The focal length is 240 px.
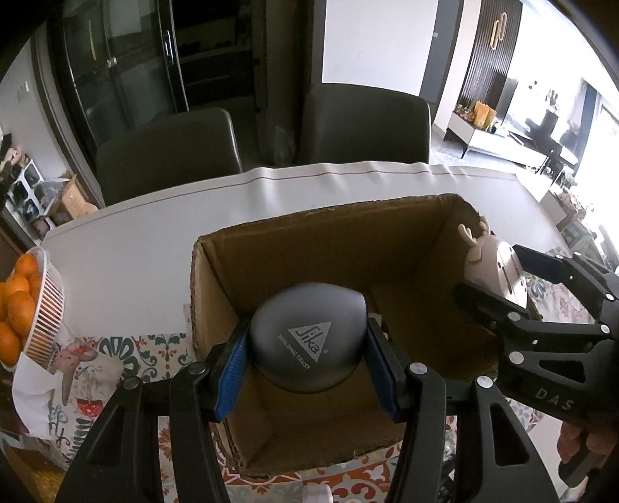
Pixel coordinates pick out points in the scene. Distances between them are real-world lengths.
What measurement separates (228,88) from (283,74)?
1.730 m

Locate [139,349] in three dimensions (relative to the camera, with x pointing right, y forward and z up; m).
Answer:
(-0.222, 0.243, -0.114)

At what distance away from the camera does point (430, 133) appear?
1.873ft

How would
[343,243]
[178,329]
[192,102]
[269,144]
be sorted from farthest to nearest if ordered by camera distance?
[192,102] → [269,144] → [178,329] → [343,243]

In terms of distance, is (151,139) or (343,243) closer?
(343,243)

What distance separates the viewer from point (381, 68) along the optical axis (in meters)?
0.896

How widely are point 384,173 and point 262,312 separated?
43.4 centimetres

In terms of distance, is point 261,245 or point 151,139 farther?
point 151,139

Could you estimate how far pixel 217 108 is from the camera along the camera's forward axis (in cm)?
38.3

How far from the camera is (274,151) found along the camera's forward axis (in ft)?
4.887

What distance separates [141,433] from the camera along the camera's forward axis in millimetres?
44

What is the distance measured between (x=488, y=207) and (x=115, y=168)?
861 millimetres

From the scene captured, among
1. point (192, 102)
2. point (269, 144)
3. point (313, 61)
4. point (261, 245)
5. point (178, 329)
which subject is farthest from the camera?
point (192, 102)

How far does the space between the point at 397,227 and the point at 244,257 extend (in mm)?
132

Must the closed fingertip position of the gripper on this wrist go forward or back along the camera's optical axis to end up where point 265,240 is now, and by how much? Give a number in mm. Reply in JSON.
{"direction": "forward", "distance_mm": 38}

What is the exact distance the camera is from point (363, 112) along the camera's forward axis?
1.748 ft

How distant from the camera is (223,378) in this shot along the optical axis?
7.2 cm

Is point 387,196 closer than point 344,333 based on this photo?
No

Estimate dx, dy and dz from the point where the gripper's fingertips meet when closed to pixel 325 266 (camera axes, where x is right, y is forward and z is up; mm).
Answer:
(18, 89, 31)

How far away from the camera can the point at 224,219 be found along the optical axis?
363 millimetres

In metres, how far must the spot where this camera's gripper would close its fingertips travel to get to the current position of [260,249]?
0.072

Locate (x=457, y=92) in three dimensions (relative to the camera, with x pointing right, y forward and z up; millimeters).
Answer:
(1597, 1642, 1810)

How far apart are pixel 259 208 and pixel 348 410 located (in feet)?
1.047

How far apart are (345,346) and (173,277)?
0.964 ft

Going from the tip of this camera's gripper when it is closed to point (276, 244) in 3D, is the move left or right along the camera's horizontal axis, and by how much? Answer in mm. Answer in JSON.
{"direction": "left", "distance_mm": 22}

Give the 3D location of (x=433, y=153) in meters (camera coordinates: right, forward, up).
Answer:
(1.251, 1.935, 1.091)

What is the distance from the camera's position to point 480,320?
0.103 meters
